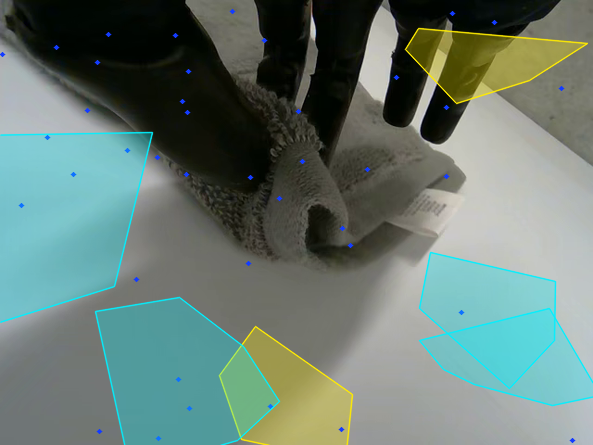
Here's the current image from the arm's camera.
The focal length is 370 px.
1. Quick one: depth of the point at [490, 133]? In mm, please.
447 millimeters
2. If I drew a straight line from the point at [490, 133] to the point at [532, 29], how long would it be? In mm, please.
206 millimeters
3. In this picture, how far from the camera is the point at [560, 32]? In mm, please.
501 millimeters
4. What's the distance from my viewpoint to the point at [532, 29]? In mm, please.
518 millimeters
